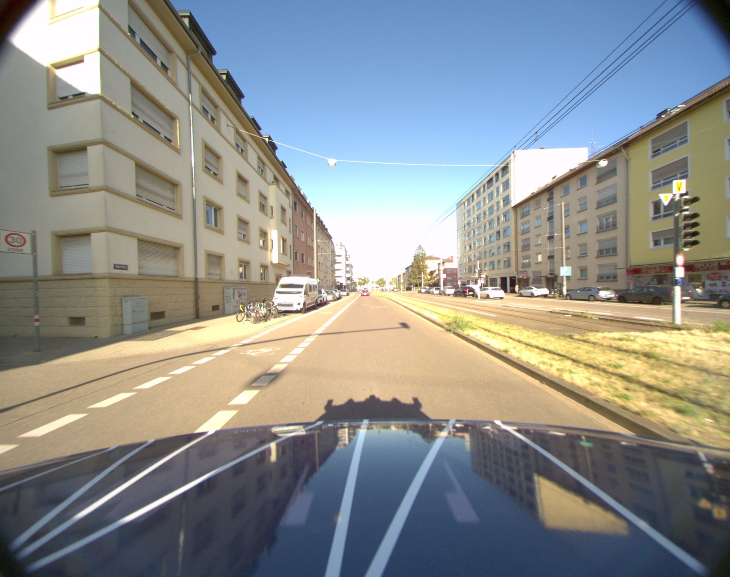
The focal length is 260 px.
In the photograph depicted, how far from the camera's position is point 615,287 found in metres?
27.0

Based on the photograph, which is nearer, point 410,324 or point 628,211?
point 410,324

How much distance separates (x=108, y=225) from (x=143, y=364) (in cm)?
598

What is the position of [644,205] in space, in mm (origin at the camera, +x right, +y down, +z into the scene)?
(25982, -8026, 23927)

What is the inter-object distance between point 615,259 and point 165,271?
38.5 metres

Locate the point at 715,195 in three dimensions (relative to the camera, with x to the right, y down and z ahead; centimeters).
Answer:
(2593, -709, 1903)

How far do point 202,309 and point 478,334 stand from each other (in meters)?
13.7

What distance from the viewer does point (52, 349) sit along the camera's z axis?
26.4 feet

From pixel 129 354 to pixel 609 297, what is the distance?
33261 millimetres

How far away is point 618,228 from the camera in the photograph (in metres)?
26.6

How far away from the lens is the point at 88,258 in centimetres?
916

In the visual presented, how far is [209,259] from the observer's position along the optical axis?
584 inches

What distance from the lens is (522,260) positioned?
43054 millimetres

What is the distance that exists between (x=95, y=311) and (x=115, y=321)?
0.63 meters

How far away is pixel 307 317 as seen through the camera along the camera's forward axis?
15508 millimetres

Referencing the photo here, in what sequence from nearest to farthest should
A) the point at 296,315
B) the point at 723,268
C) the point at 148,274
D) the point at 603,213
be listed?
1. the point at 148,274
2. the point at 296,315
3. the point at 723,268
4. the point at 603,213

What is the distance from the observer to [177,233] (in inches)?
479

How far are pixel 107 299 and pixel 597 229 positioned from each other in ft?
135

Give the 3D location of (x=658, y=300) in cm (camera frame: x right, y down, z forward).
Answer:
(2152, 64, 1887)

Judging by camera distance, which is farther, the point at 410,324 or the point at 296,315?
the point at 296,315

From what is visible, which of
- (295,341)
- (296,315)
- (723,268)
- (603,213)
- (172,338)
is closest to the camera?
(295,341)

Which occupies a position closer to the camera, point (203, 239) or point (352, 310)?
point (203, 239)

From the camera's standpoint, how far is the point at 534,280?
132ft
